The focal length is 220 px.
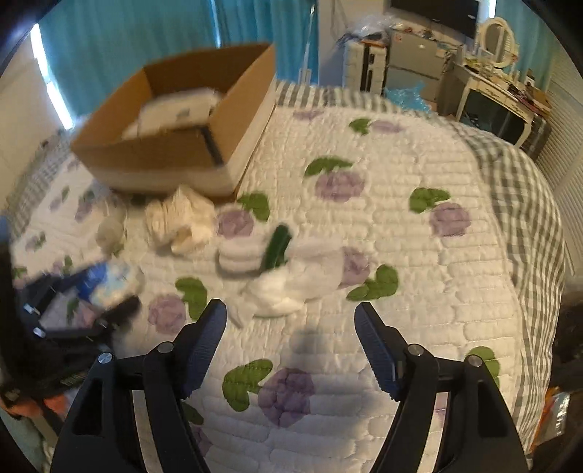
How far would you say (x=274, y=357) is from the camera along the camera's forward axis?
15.6 centimetres

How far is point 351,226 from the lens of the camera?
8.03 inches

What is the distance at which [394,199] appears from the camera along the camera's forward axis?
0.203m

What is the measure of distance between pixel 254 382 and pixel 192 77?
388mm

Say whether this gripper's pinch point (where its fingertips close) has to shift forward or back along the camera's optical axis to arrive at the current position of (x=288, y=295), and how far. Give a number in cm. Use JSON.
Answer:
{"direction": "forward", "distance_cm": 4.7}

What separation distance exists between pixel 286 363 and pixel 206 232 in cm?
13.9

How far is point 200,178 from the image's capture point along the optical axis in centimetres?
19.1

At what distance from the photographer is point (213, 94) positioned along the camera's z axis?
0.144 m

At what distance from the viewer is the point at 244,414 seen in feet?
0.429

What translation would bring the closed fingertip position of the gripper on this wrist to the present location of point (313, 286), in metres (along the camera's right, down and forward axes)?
(0.017, -0.003, 0.048)

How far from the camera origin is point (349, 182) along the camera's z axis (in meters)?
0.220

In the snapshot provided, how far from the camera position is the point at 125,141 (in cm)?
14.2

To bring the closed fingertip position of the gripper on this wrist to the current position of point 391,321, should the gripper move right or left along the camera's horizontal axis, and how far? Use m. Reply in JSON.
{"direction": "right", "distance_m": 0.071}

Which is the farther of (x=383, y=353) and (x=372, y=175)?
(x=372, y=175)

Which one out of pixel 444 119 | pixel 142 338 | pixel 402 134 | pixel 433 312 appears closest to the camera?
pixel 433 312

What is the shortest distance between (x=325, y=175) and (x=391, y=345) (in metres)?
0.191

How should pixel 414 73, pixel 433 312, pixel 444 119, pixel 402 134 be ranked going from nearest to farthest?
pixel 433 312 < pixel 402 134 < pixel 444 119 < pixel 414 73

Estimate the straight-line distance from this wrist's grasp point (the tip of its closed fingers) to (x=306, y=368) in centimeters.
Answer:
5.6

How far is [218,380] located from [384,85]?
69.47 inches

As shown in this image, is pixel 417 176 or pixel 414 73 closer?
pixel 417 176

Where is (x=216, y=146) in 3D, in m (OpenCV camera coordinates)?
(-0.058, -0.077, 0.159)

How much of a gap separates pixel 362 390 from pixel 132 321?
211mm

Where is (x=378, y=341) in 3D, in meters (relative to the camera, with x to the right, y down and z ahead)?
(0.036, 0.040, 0.081)

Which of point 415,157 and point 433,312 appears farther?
point 415,157

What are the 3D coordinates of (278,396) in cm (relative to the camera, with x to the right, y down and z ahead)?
(-0.9, 11.0, 13.6)

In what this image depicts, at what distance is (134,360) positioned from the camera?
0.064 m

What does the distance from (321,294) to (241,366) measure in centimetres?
8.8
